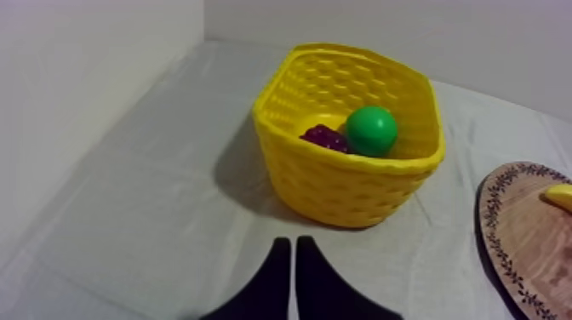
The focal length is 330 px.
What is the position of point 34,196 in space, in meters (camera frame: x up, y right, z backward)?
(-0.042, -0.322, -0.330)

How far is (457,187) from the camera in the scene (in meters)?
0.408

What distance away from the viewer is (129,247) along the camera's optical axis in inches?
12.69

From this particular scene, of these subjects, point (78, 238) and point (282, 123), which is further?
point (282, 123)

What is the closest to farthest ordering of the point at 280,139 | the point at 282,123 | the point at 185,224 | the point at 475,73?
the point at 280,139, the point at 185,224, the point at 282,123, the point at 475,73

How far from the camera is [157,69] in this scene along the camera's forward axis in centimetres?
57.5

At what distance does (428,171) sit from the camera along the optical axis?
0.971 feet

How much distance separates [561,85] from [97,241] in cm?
92.6

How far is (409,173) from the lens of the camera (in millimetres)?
286

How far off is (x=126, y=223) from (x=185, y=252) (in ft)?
0.286

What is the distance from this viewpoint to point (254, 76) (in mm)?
590

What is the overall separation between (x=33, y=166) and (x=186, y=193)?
0.685 feet

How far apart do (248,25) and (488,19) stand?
52.2 cm

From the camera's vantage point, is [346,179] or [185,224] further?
[185,224]

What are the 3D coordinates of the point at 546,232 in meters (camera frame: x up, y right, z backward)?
(-0.094, 0.353, -0.334)

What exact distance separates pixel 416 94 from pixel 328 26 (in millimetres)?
321

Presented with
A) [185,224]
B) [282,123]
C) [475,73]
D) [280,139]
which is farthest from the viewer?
[475,73]

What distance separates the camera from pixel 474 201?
390 mm

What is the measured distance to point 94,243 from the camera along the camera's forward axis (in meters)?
0.321

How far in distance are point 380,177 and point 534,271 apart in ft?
0.805

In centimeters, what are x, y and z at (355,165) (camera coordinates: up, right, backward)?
(-0.2, 5.9, -27.8)

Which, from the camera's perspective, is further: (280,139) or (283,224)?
(283,224)

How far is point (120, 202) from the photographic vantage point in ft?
1.208
